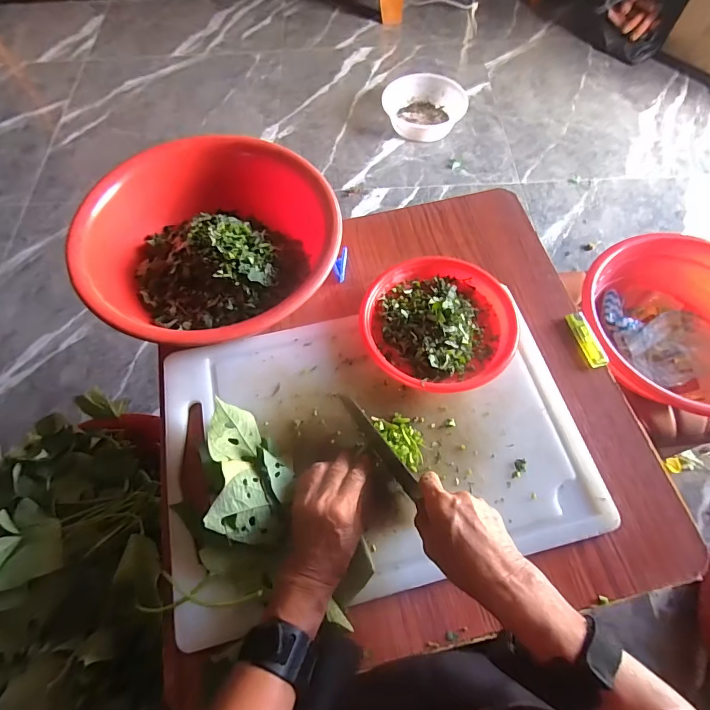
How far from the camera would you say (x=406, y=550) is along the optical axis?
0.46m

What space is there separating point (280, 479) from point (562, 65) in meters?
2.05

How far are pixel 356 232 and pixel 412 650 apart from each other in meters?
0.56

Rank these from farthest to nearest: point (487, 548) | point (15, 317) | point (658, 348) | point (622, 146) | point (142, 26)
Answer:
point (142, 26) → point (622, 146) → point (15, 317) → point (658, 348) → point (487, 548)

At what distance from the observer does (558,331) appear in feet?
1.91

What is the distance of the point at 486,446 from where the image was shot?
50.0 centimetres

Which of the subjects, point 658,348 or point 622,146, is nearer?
point 658,348

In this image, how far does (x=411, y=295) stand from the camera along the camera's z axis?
0.58m

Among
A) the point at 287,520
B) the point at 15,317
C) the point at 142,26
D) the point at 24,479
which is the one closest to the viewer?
the point at 287,520

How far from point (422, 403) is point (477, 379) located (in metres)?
0.07

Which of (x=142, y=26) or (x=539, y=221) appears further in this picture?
(x=142, y=26)

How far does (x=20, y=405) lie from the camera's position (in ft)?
3.31

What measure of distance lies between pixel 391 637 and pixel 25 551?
46.1 cm

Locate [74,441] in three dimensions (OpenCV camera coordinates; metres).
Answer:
(-0.395, 0.122, 0.581)

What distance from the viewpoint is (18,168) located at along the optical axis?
1366 millimetres

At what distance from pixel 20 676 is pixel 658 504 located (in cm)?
76.3

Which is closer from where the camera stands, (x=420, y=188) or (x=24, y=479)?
(x=24, y=479)

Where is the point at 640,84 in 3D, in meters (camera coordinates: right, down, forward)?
(1.183, -1.121, 1.708)

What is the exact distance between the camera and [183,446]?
19.84 inches

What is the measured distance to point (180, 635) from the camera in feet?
1.34

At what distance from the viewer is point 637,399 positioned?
2.291ft

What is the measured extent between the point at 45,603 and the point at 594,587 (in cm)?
63.0

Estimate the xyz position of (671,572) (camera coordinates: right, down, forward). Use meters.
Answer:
(0.354, 0.243, 0.461)
